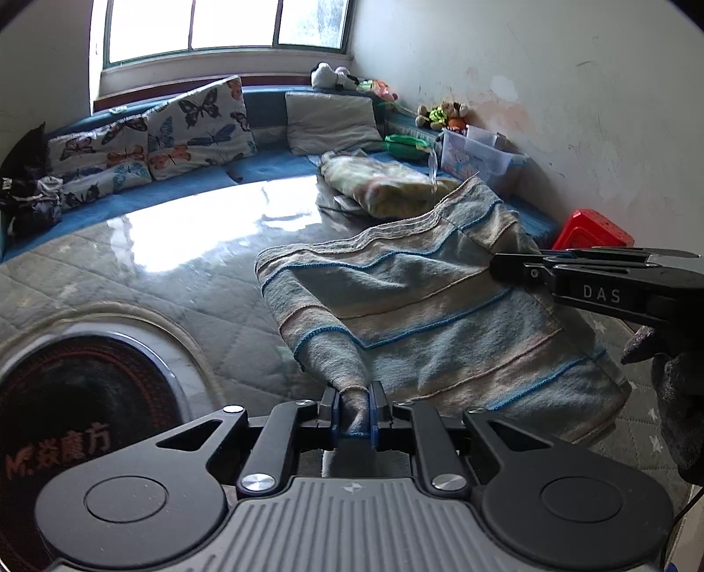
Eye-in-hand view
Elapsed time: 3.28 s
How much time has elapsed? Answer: The elapsed time is 3.28 s.
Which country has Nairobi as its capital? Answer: Kenya
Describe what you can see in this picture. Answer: A striped cloth is held by grippers above a table with a quilted-pattern cover, with a cushioned seat, pillows and soft toys in the background near a window.
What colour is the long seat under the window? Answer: The long seat under the window is blue.
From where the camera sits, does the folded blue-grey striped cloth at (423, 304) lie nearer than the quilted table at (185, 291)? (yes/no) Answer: Yes
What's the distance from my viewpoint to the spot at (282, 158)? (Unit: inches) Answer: Seen from the camera, the spot at (282, 158) lies at a depth of 62.5 inches.
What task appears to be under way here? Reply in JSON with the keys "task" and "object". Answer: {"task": "handling a cloth, possibly to fold it", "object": "striped cloth"}
